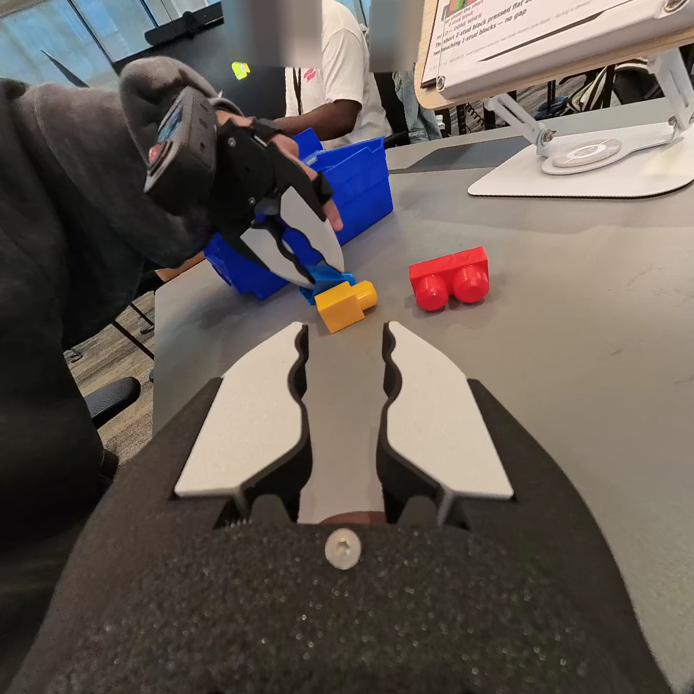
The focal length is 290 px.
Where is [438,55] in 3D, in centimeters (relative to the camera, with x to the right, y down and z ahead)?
(10.4, -32.9, 32.9)

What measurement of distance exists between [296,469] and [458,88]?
0.404m

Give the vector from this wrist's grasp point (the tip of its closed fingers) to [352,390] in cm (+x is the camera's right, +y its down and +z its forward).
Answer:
(0.5, 4.5, 8.8)

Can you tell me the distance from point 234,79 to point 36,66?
89.44 inches

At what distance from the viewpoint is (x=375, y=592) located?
0.145 ft

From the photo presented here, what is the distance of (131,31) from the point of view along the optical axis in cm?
349.1

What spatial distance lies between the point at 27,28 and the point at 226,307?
536.8 centimetres

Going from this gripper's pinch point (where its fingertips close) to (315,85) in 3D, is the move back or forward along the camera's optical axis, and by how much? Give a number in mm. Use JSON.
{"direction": "forward", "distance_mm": 965}

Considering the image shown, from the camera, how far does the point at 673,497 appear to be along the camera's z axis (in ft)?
0.395

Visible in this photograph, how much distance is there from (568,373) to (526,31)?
300 millimetres

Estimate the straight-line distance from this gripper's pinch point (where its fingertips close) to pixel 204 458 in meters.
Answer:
0.090

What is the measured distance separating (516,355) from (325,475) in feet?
0.494

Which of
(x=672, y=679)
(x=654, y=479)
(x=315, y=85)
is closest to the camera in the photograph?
(x=672, y=679)

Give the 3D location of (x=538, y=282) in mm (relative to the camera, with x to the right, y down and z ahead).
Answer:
(156, -52, 237)

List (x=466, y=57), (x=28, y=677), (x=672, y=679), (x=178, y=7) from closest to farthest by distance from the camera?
(x=28, y=677), (x=672, y=679), (x=466, y=57), (x=178, y=7)

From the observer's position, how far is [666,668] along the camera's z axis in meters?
0.094

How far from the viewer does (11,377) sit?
0.228 meters

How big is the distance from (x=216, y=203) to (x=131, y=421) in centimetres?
193.4

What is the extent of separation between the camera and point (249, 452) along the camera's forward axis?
0.228 ft

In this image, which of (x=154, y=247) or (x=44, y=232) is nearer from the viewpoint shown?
(x=44, y=232)

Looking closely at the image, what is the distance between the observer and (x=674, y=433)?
0.135 meters

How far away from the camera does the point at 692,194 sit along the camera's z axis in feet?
0.790

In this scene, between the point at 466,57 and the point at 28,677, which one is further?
the point at 466,57

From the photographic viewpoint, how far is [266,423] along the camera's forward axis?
0.253ft

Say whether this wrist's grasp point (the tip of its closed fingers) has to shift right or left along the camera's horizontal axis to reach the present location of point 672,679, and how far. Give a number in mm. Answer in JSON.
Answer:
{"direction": "right", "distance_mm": 103}

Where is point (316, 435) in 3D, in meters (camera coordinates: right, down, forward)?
(-0.022, 0.065, 0.214)

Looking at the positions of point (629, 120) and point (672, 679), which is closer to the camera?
point (672, 679)
